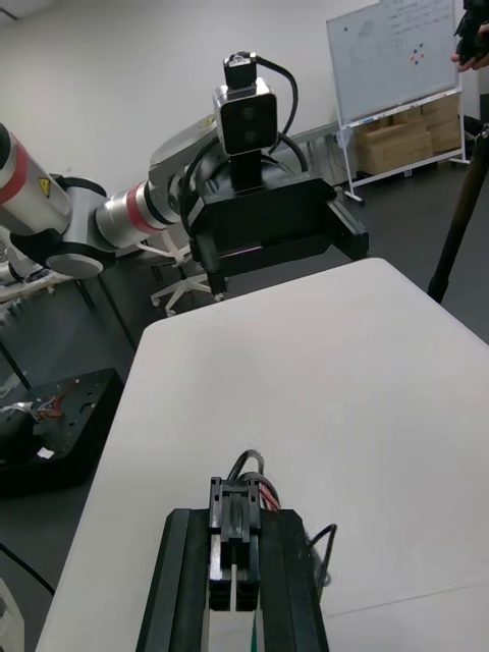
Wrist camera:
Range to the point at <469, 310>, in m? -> 2.062 metres
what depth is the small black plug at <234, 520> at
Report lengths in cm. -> 9.1 centimetres
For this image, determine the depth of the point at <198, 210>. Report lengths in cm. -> 30.8 centimetres
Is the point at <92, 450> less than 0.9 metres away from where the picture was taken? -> no
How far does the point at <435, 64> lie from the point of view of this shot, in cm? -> 376.8 centimetres
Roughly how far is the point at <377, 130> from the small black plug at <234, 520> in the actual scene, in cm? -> 474.2 centimetres
